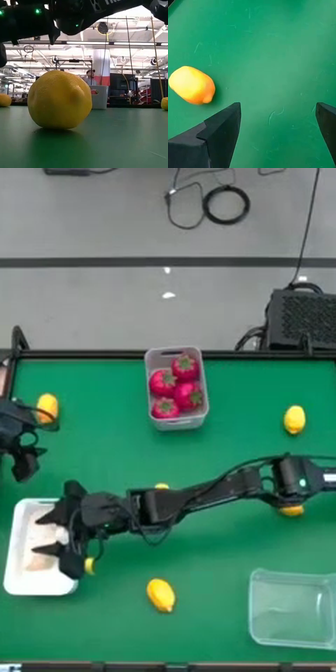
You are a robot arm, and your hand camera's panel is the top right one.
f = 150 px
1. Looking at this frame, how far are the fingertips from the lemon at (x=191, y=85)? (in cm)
15.7
